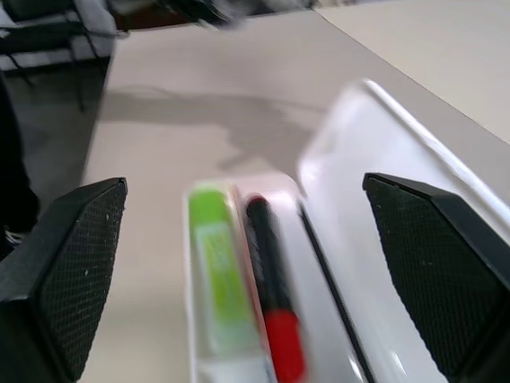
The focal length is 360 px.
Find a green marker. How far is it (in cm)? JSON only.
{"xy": [229, 319], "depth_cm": 19.5}
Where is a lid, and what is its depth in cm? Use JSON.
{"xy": [369, 135], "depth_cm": 21.9}
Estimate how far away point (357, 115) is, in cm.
23.4
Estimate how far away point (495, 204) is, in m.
0.13
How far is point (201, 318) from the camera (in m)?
0.21
